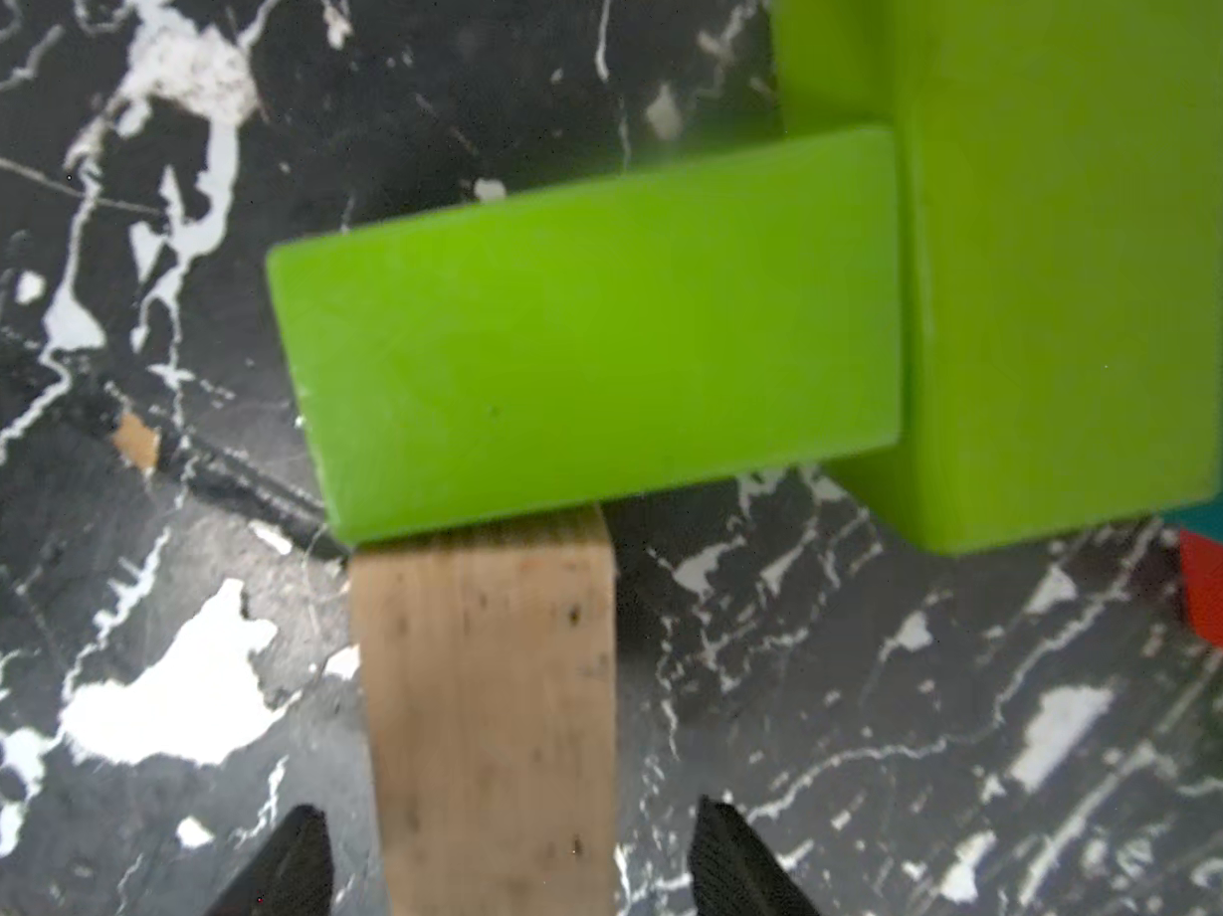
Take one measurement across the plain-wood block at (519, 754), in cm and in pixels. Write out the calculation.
True span: about 2.8 cm
Edge pixels: (372, 762), (614, 749)
Apparent span = sqrt((614 - 372)^2 + (762 - 749)^2) = 242 px
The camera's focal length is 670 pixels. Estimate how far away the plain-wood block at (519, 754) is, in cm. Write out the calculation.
Distance from the camera = focal length * true span / apparent span = 670 * 2.8 / 242 = 7.8 cm
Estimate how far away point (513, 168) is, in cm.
8.9
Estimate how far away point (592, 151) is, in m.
0.089
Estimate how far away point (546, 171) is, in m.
0.090
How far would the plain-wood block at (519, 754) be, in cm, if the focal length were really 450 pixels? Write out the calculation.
Distance from the camera = focal length * true span / apparent span = 450 * 2.8 / 242 = 5.2 cm
